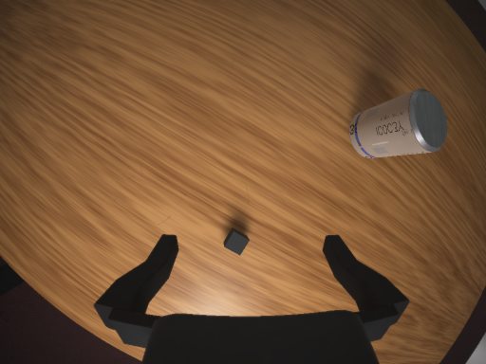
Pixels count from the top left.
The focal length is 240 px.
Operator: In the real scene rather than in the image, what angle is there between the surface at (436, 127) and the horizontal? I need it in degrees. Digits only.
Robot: 0
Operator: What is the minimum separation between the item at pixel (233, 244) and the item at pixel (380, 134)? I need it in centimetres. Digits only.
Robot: 18.1
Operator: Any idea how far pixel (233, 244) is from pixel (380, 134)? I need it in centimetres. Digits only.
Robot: 20.5
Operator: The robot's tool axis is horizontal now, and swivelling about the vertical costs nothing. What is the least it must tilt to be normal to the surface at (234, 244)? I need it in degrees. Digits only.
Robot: 90
